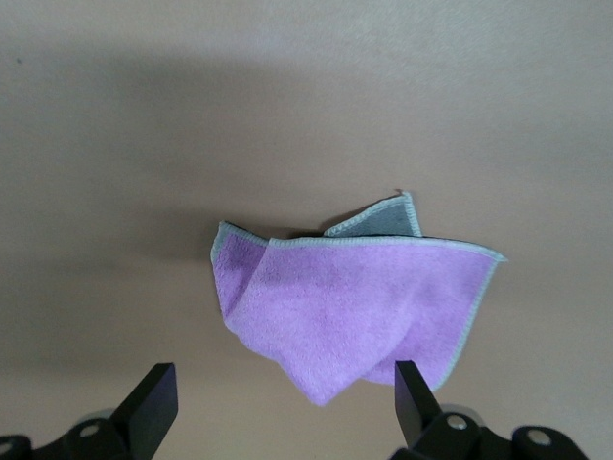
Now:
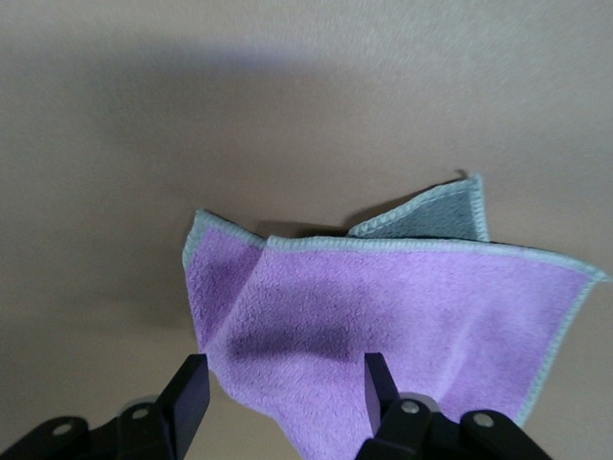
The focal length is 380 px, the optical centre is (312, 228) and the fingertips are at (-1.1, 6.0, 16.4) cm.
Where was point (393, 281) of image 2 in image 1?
[355, 265]
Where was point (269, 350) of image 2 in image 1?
[272, 315]
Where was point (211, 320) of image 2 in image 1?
[231, 297]
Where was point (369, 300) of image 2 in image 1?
[339, 279]
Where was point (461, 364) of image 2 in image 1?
[410, 324]
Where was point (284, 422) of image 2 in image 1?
[284, 362]
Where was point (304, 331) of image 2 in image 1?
[296, 301]
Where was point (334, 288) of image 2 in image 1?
[315, 271]
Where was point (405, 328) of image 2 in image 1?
[365, 297]
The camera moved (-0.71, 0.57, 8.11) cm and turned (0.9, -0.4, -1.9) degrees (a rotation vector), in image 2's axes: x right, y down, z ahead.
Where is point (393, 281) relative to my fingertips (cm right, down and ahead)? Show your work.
Match in image 1: (355, 265)
Lens distortion: small
Without the rotation = (355, 265) rotated by (-0.9, 0.4, 1.9) degrees = (356, 273)
Shift in x = 356 − 393 = -37 px
Pixels from centre = 356 − 312 = 44 px
Depth = (focal length × move right − pixels from centre × move ahead) ÷ shift = (380 × (-0.71) − 44 × 8.11) ÷ (-37) = (-269.8 − 356.84) ÷ (-37) = -626.64 ÷ (-37) = 16.9 cm
Right of the camera = (x − centre x) × depth ÷ focal length = (393 − 312) × 16.9 ÷ 380 = 3.6 cm
Down from the camera = (y − centre y) × depth ÷ focal length = (281 − 228) × 16.9 ÷ 380 = 2.4 cm
From the fingertips = (right, down, depth) − fingertips = (3.6, 2.4, 16.9) − (-1.1, 6.0, 16.4) = (4.7, -3.6, 0.5) cm
Between the fingers? no
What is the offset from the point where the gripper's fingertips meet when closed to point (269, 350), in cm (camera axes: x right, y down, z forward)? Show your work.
Match in image 1: (272, 315)
Lens distortion: small
Without the rotation = (272, 315) rotated by (-0.9, 0.4, 1.9) degrees = (272, 320)
Shift in y = 320 − 350 = -30 px
Pixels from centre = 320 − 228 = 92 px
Depth = (focal length × move down − pixels from centre × move ahead) ÷ shift = (380 × 0.57 − 92 × 8.11) ÷ (-30) = (216.6 − 746.12) ÷ (-30) = -529.52 ÷ (-30) = 17.7 cm
Right of the camera = (x − centre x) × depth ÷ focal length = (269 − 312) × 17.7 ÷ 380 = -2.0 cm
Down from the camera = (y − centre y) × depth ÷ focal length = (350 − 228) × 17.7 ÷ 380 = 5.7 cm
From the fingertips = (right, down, depth) − fingertips = (-2.0, 5.7, 17.7) − (-1.1, 6.0, 16.4) = (-0.9, -0.3, 1.3) cm
Between the fingers? maybe
